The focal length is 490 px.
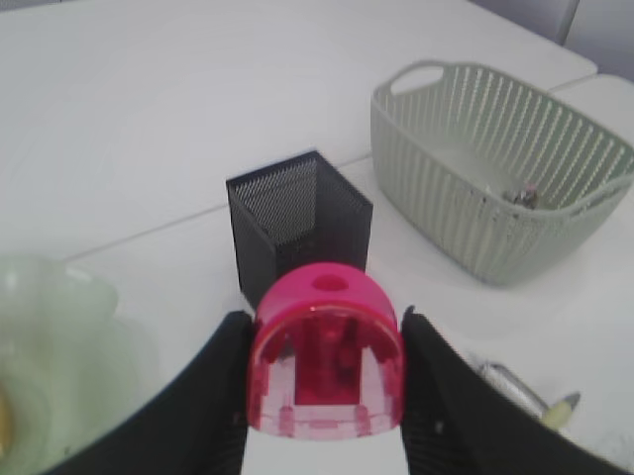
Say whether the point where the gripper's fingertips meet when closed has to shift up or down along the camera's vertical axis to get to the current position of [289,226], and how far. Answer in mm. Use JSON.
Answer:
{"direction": "up", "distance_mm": 28}

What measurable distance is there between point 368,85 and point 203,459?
624mm

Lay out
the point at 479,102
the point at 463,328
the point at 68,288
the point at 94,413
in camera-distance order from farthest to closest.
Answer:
the point at 479,102, the point at 463,328, the point at 68,288, the point at 94,413

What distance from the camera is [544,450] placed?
67mm

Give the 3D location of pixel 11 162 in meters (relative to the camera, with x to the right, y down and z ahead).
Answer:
(-0.316, -0.060, 0.507)

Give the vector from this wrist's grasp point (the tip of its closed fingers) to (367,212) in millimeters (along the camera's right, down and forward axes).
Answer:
(29, -37, 190)

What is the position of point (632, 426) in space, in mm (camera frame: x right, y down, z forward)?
(203, 133, 317)

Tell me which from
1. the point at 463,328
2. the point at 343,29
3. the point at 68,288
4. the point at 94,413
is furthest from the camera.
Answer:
the point at 343,29

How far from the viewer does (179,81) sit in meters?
0.64

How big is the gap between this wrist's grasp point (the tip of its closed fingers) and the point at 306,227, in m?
0.27

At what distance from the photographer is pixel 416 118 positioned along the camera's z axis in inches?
19.73

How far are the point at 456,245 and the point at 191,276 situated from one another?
0.22m

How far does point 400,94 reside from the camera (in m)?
0.47

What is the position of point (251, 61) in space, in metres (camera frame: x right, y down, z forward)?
(-0.095, -0.224, 0.687)

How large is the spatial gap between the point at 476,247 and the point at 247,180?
186 mm

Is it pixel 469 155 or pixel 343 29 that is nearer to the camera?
pixel 469 155

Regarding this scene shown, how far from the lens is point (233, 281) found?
15.79 inches

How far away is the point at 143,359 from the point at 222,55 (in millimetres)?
487

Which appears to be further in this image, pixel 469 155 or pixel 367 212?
pixel 469 155

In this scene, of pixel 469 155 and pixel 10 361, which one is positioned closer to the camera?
pixel 10 361

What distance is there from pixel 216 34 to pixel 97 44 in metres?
0.17

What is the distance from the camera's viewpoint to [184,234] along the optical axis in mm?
440

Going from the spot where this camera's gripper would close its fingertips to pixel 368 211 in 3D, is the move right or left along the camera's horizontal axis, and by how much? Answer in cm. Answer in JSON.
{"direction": "right", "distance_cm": 2.9}

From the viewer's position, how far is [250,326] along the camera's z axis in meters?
0.11

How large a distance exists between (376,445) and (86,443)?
6.81 inches

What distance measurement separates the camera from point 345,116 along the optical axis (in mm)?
590

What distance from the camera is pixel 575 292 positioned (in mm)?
400
